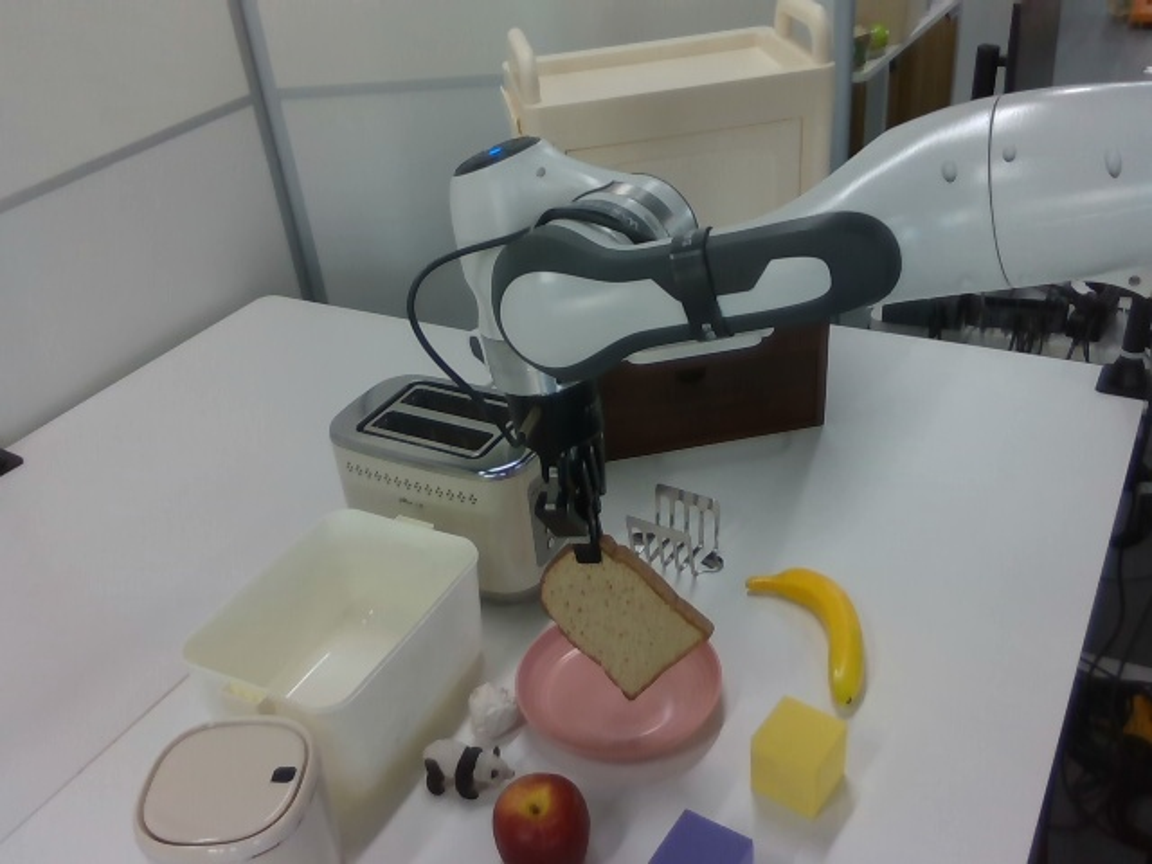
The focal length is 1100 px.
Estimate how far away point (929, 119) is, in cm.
63.0
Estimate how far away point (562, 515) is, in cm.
86.0
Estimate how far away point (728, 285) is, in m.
0.64
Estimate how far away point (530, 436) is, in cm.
86.3
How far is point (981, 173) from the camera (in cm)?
59.2
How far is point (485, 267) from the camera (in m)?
0.79
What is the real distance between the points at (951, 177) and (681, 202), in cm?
21.1
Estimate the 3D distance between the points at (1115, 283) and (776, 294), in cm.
18.8
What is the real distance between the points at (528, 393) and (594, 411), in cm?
5.6
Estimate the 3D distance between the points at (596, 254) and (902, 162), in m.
0.18
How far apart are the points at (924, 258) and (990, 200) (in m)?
0.05
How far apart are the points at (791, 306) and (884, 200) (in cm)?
7.7
